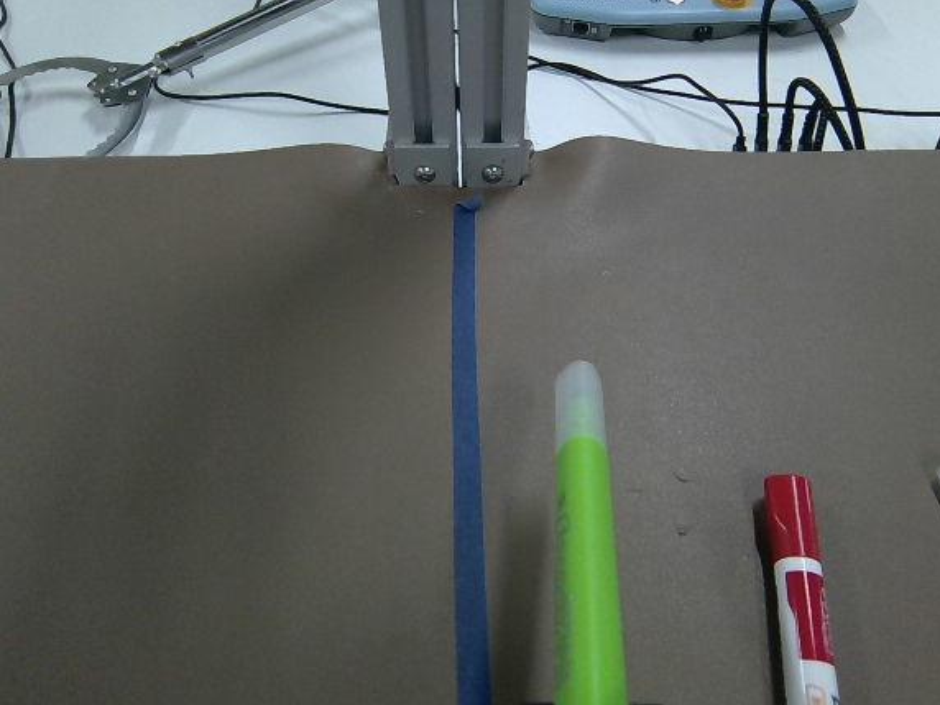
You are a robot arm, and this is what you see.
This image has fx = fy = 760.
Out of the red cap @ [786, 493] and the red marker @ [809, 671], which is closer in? It looks like the red marker is nearer.
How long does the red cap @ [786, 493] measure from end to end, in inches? 1.1 in.
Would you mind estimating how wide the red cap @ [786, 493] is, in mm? 15 mm wide.
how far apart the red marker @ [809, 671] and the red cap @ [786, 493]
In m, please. It's about 0.060 m.
